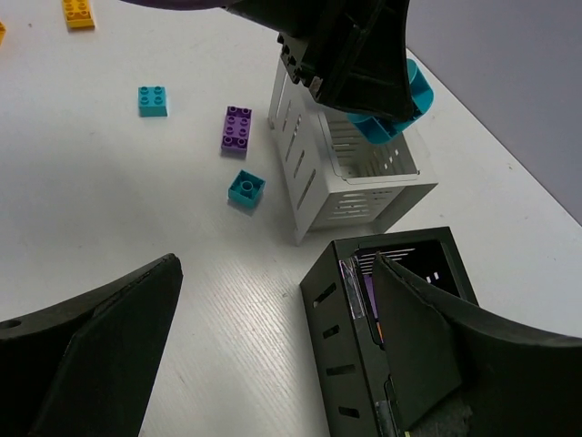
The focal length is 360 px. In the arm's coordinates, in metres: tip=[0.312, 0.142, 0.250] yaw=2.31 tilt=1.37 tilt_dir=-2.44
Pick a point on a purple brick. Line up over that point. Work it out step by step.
Purple brick: at (237, 122)
Spot straight below the gripper: (238, 345)
Offset right in the picture ≈ -0.024 m
Offset up in the picture ≈ 0.262 m
Picture right, in the arm's axes = (cos(yaw), sin(yaw)) = (cos(2.31), sin(2.31)) = (-0.674, 0.739)
Picture up, in the arm's axes = (-sin(yaw), cos(yaw)) = (-0.739, -0.674)
Move = offset right × picture right + offset up × picture up = -0.024 × (-0.674, 0.739) + 0.262 × (-0.739, -0.674) = (-0.177, -0.194) m
New position = tip + move = (0.312, 0.142) + (-0.177, -0.194) = (0.135, -0.052) m
Distance to move = √((-0.177)² + (-0.194)²) = 0.263 m
Lined up before the move (within 0.02 m)? 0.263 ≥ 0.02, so no
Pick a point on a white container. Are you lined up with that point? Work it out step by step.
White container: at (346, 181)
Spot straight below the gripper: (238, 345)
Offset right in the picture ≈ 0.072 m
Offset up in the picture ≈ 0.117 m
Picture right, in the arm's axes = (cos(yaw), sin(yaw)) = (cos(2.31), sin(2.31)) = (-0.674, 0.739)
Picture up, in the arm's axes = (-sin(yaw), cos(yaw)) = (-0.739, -0.674)
Move = offset right × picture right + offset up × picture up = 0.072 × (-0.674, 0.739) + 0.117 × (-0.739, -0.674) = (-0.135, -0.026) m
New position = tip + move = (0.312, 0.142) + (-0.135, -0.026) = (0.177, 0.116) m
Distance to move = √((-0.135)² + (-0.026)²) = 0.137 m
Lined up (within 0.02 m)? 0.137 ≥ 0.02, so no
